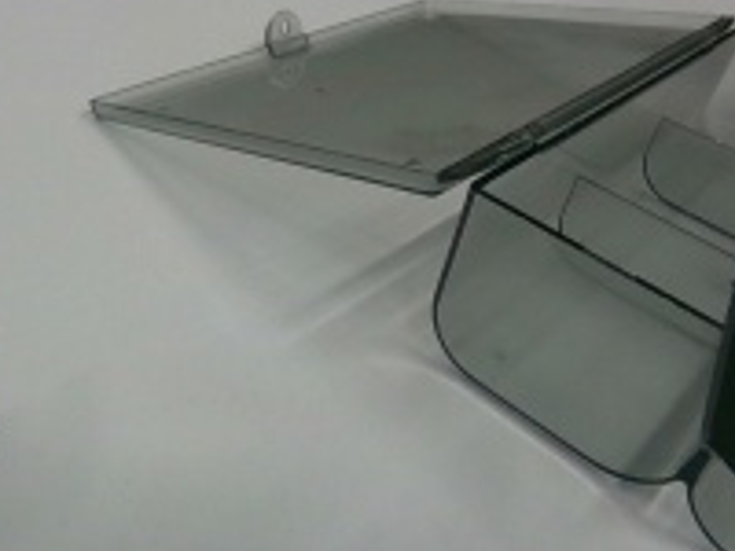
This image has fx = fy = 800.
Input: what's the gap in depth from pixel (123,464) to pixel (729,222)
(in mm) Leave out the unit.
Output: 119
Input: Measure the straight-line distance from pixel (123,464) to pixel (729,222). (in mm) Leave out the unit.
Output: 204
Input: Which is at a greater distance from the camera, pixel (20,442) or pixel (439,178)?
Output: pixel (439,178)
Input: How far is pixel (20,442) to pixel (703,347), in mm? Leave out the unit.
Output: 123
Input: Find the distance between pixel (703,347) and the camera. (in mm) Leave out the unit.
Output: 142
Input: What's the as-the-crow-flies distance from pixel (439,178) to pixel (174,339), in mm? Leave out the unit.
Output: 67
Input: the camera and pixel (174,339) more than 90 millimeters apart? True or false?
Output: True.
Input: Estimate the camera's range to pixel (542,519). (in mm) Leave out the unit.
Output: 160
